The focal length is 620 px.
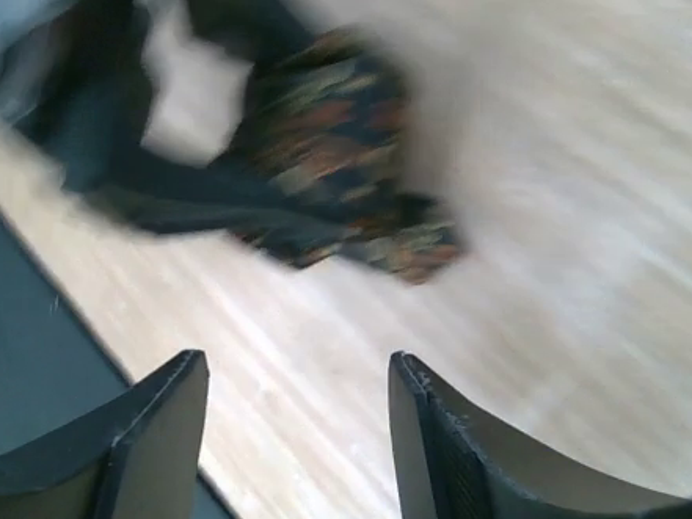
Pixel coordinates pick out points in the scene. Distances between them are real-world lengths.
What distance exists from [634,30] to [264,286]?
6.82 inches

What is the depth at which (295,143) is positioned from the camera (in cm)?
20.2

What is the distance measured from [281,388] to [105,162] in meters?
0.152

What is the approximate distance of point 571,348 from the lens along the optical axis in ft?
0.727

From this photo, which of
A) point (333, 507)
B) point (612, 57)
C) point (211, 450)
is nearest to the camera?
point (612, 57)

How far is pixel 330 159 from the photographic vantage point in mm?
200

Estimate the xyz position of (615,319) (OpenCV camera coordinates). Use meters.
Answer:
(0.093, 0.021, 0.216)

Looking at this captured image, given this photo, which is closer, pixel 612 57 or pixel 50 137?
pixel 50 137

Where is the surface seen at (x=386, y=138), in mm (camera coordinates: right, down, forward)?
(13, -40, 207)

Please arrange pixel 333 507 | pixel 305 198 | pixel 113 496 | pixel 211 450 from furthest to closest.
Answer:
pixel 211 450, pixel 333 507, pixel 305 198, pixel 113 496

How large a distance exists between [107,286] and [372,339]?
0.154 metres

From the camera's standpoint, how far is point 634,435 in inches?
8.30

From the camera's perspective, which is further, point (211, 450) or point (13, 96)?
point (211, 450)

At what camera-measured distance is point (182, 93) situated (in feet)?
1.003

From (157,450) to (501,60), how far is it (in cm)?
20.1

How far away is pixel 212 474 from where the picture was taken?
0.926 ft

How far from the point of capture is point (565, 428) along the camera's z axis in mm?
220

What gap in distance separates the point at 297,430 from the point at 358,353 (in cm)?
4.6

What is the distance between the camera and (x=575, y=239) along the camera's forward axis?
0.735 ft

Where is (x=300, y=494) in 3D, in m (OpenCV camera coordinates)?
(-0.020, 0.103, 0.262)

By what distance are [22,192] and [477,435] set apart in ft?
1.118

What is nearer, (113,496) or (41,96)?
(113,496)

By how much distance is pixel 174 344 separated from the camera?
29.8cm
